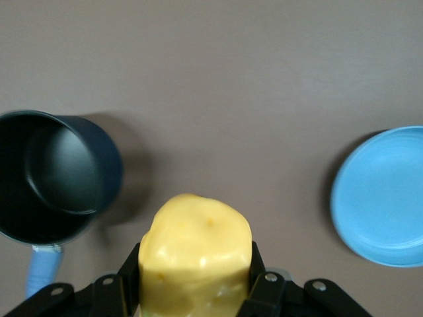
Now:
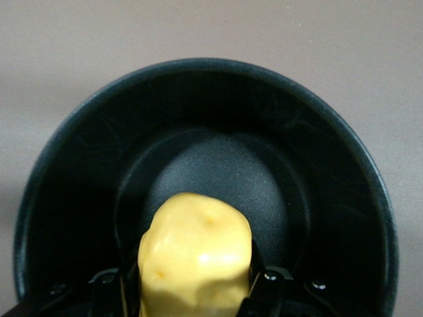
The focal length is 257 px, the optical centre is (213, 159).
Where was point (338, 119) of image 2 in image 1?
[61, 122]
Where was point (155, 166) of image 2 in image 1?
[38, 148]
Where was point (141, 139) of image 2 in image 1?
[21, 139]
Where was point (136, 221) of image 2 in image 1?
[40, 177]
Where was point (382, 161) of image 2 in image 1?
[143, 113]
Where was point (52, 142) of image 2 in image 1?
out of view
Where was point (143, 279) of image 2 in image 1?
moved
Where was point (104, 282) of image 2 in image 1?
on the gripper
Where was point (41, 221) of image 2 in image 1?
out of view
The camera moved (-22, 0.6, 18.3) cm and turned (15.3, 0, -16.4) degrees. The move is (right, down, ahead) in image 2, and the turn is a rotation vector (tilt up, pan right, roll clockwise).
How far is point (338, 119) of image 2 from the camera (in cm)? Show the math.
Match in image 1: (61, 122)
Lens distortion: small
Without the rotation = (61, 122) rotated by (-15.3, 0, 16.4) degrees = (71, 150)
Disparity in x = 71 - 338 = -267 px
Pixels from centre = 71 - 213 = -142 px
Depth = (focal length * move right - pixels from centre * move ahead) / disparity = (257 * (-22) - (-142) * 18.3) / (-267) = (-5654 - (-2598.6)) / (-267) = -3055.4 / (-267) = 11.4 cm
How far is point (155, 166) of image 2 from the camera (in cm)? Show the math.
Match in image 1: (38, 148)
Lens distortion: small
Without the rotation = (38, 148) rotated by (-15.3, 0, 16.4) degrees = (39, 167)
Disparity in x = 39 - 155 = -116 px
Pixels from centre = 39 - 213 = -174 px
Depth = (focal length * move right - pixels from centre * move ahead) / disparity = (257 * (-22) - (-174) * 18.3) / (-116) = (-5654 - (-3184.2)) / (-116) = -2469.8 / (-116) = 21.3 cm
